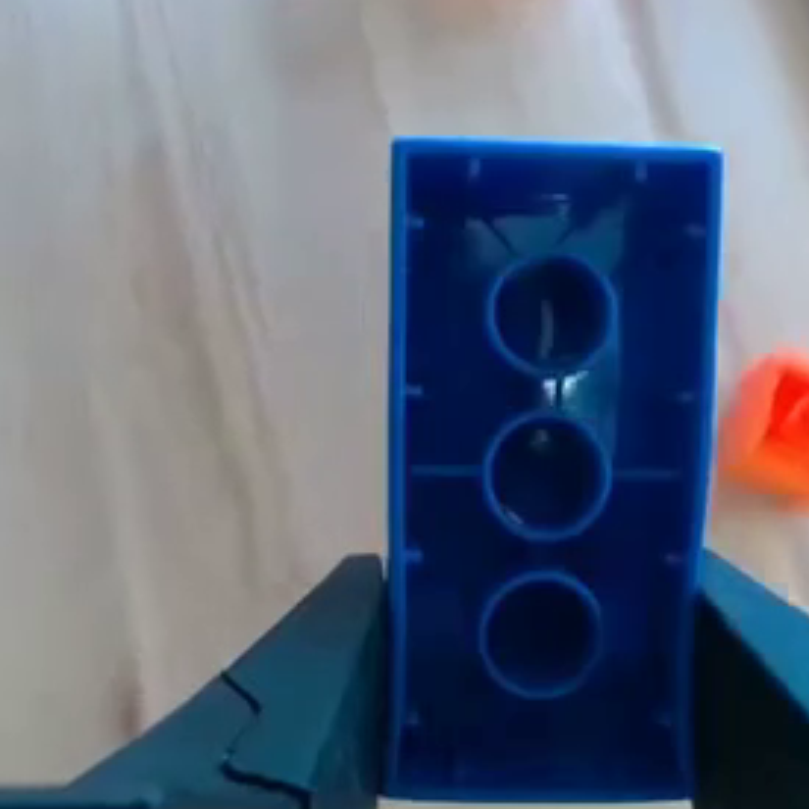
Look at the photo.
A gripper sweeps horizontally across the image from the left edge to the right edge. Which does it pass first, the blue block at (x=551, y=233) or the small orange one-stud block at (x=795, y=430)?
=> the blue block
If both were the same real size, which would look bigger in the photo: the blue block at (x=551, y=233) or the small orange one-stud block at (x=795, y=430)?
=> the blue block
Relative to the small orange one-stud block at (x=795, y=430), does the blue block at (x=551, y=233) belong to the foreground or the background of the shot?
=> the foreground
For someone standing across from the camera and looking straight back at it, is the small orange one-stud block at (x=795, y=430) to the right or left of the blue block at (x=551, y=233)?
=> left
